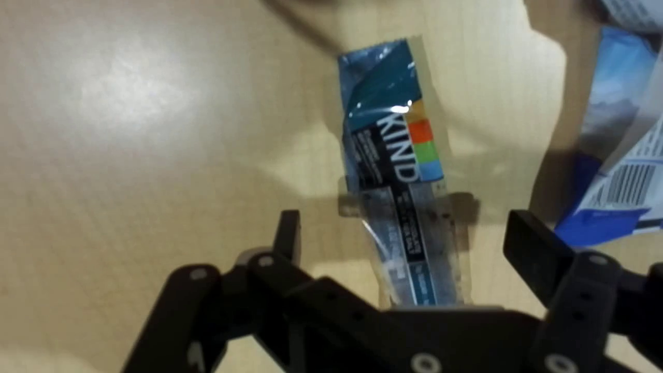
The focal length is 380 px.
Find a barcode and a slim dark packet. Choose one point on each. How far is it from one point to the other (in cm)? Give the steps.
Barcode: at (624, 189), depth ≈ 15.7 cm
Slim dark packet: at (394, 177), depth ≈ 17.1 cm
Offset across the image ≈ 9.3 cm
Depth offset = 17.1 - 15.7 = 1.4 cm
Distance = √(offset across the image² + depth offset²) = √(9.3² + 1.4²) = 9.4 cm
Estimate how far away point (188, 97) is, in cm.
17.6
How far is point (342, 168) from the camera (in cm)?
18.3
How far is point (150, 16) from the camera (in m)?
0.164
